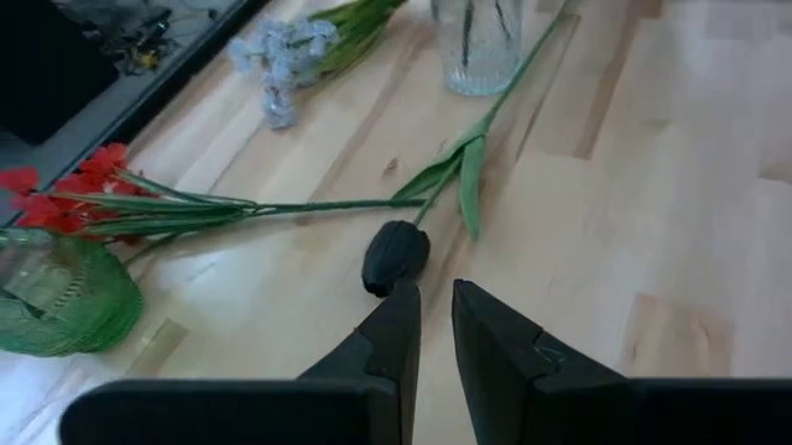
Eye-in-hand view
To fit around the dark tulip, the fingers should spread 0.033 m.
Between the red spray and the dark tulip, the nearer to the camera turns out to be the dark tulip.
